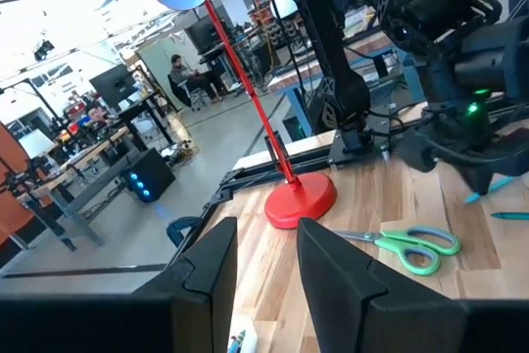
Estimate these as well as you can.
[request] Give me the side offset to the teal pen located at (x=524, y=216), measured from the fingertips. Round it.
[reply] Probably 34 cm to the right.
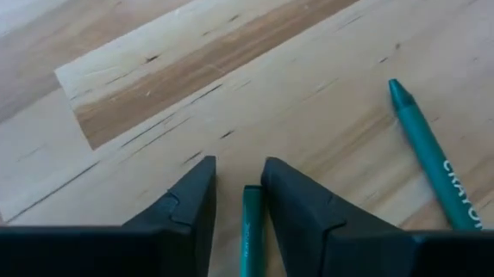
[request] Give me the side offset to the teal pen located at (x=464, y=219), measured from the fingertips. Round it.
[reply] Probably 6 cm to the right.
